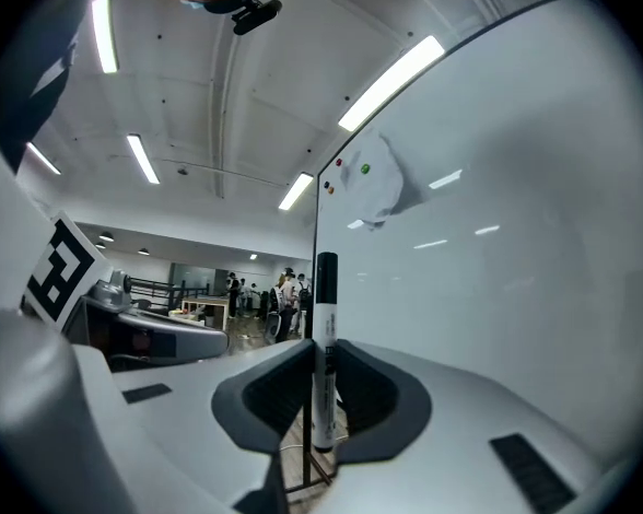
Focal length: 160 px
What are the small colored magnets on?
They are on the whiteboard.
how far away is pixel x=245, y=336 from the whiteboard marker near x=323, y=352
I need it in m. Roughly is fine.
4.2 m.
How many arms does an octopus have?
An octopus has eight arms.
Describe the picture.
A gripper holds a marker upright beside a large whiteboard in a bright room, with several people standing in the background.
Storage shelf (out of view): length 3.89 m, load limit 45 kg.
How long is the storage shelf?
The storage shelf is 3.89 m long.
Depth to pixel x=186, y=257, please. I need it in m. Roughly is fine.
4.3 m.
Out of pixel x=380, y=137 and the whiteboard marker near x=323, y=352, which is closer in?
The whiteboard marker near x=323, y=352.
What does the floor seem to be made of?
The floor seems to be made of wood or a wood-look material.
